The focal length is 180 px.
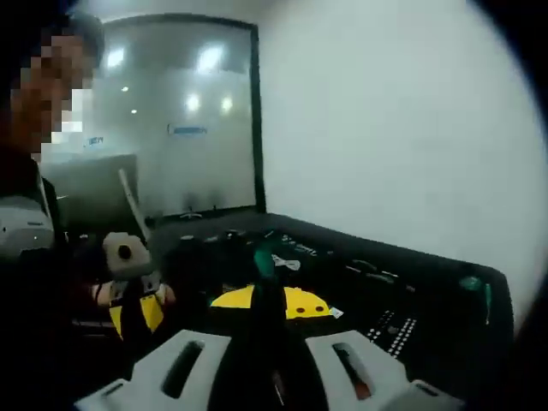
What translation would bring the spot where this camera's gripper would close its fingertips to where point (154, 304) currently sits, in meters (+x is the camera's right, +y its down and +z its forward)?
(-0.146, 0.059, 0.024)

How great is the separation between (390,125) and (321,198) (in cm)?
41.1

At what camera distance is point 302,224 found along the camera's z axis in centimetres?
79.0

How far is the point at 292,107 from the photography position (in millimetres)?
818

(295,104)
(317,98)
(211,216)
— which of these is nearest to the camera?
(317,98)

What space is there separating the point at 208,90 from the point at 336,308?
47.90 inches

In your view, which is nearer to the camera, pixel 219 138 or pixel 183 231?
pixel 183 231

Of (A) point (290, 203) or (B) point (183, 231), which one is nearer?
(B) point (183, 231)

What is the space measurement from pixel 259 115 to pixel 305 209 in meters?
0.695

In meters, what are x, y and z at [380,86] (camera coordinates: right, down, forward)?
(0.360, -0.391, 0.425)

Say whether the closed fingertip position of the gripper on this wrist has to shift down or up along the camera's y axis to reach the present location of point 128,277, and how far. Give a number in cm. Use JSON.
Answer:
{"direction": "down", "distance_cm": 5.4}

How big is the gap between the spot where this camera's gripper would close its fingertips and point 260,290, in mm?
29

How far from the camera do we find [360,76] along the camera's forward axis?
0.475m

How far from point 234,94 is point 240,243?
0.980 metres

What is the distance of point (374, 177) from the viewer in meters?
0.520

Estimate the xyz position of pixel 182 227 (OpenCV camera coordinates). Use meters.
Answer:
(-0.432, 0.110, 0.798)

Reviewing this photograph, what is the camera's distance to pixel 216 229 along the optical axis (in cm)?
75.5

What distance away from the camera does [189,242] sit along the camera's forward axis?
0.563m

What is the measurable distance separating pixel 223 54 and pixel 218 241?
4.096ft

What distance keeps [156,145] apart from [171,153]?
0.110 metres

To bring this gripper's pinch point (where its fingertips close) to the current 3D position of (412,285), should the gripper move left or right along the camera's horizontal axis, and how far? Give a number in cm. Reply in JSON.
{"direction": "right", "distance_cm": 23.6}

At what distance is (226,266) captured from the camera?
0.369 meters

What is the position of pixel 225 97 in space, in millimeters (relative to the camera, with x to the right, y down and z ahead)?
(-295, -685, 981)

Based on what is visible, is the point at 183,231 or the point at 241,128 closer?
the point at 183,231

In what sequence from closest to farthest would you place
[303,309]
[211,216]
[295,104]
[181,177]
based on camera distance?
[303,309] < [295,104] < [181,177] < [211,216]

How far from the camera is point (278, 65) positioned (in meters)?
0.852

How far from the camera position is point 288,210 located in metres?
0.965
